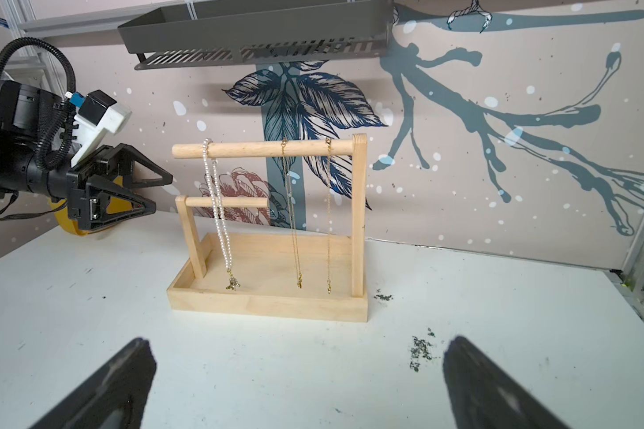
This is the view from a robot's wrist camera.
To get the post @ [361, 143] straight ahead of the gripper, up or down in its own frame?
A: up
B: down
B: down
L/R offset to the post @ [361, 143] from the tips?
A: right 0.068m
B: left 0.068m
A: right 0.068m
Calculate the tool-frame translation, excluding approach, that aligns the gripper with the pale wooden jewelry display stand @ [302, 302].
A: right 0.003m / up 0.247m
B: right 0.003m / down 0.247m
B: right 0.003m / down 0.247m
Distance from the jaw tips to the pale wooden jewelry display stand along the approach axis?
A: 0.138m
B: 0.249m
B: 0.249m
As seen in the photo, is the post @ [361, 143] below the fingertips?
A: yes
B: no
B: no
